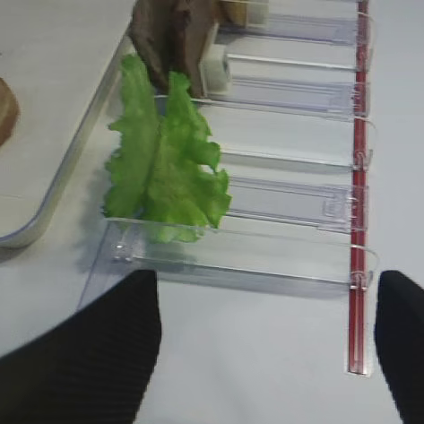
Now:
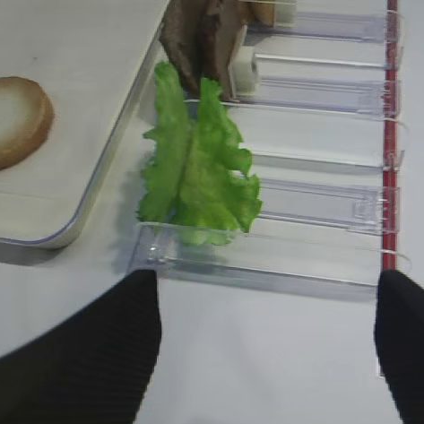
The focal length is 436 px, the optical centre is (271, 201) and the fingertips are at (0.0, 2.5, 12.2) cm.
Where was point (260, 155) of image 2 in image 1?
[232, 154]
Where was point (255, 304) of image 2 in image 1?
[225, 302]
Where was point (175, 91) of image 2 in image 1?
[142, 84]
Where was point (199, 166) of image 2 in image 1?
[167, 161]
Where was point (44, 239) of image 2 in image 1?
[5, 237]
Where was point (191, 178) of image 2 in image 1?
[159, 174]
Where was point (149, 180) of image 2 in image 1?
[114, 173]
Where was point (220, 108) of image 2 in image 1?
[188, 101]
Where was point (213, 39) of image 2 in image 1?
[183, 36]
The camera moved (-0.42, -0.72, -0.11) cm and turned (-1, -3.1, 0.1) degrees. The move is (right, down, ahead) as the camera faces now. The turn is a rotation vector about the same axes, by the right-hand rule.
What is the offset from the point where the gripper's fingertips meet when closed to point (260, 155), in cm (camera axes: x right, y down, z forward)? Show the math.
Same point in image 1: (232, 154)
Lens distortion: small
With the camera's turn undone = (232, 154) rotated by (1, 3.1, -0.1) degrees = (256, 147)
Shift in y = 147 - 155 = -8 px, too small to triangulate
Depth ~ 36.9 cm
Right of the camera = (x - centre x) * depth / focal length = (260 - 271) * 36.9 / 436 = -0.9 cm
Down from the camera = (y - centre y) * depth / focal length = (155 - 201) * 36.9 / 436 = -3.9 cm
From the fingertips = (right, down, depth) - fingertips = (-0.9, -3.9, 36.9) - (0.0, 2.5, 12.2) = (-0.9, -6.4, 24.7) cm
If I closed now, would that point be between the fingertips? no
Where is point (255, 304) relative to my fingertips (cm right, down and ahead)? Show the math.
Same point in image 1: (225, 302)
Lens distortion: small
With the camera's turn undone = (225, 302) rotated by (1, 3.1, -0.1) degrees = (249, 294)
Shift in y = 294 - 304 = -10 px
Pixels from centre = 294 - 201 = 93 px
Depth = (focal length * move down - pixels from centre * move ahead) / shift = (436 * (-0.72) - 93 * (-0.11)) / (-10) = (-313.92 - (-10.23)) / (-10) = -303.69 / (-10) = 30.4 cm
Right of the camera = (x - centre x) * depth / focal length = (255 - 271) * 30.4 / 436 = -1.1 cm
Down from the camera = (y - centre y) * depth / focal length = (304 - 201) * 30.4 / 436 = 7.2 cm
From the fingertips = (right, down, depth) - fingertips = (-1.1, 7.2, 30.4) - (0.0, 2.5, 12.2) = (-1.1, 4.7, 18.2) cm
If I closed now, would that point be between the fingertips? no
